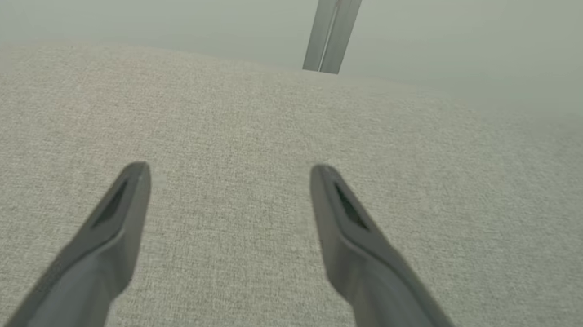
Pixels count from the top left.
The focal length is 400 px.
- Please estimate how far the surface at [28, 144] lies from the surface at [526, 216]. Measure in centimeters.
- My estimate is 35.5 centimeters.
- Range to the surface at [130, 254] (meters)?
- It's roughly 0.080 meters from the lens.
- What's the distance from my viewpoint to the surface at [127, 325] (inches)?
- Its depth is about 7.0 inches.
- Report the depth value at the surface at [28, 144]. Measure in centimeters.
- It's 25.4 centimeters away.
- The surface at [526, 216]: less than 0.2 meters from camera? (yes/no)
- No
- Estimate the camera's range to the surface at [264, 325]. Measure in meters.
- Roughly 0.195 meters.
